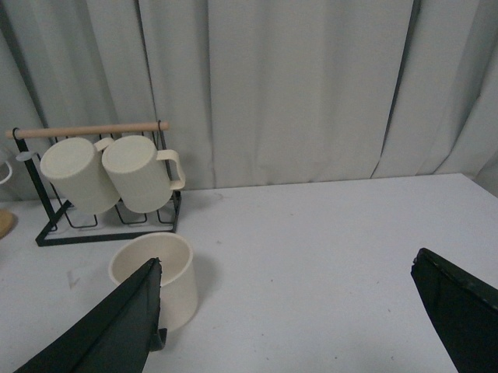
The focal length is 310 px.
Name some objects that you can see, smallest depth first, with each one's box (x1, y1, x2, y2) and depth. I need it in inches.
- white mug: [108, 232, 198, 332], 13.5 in
- white mug: [40, 138, 120, 214], 16.3 in
- white mug: [102, 135, 185, 213], 16.6 in
- grey curtain: [0, 0, 498, 195], 20.6 in
- black metal mug rack: [6, 120, 181, 246], 20.6 in
- white mug: [0, 147, 12, 185], 21.3 in
- round wooden object: [0, 210, 14, 239], 22.3 in

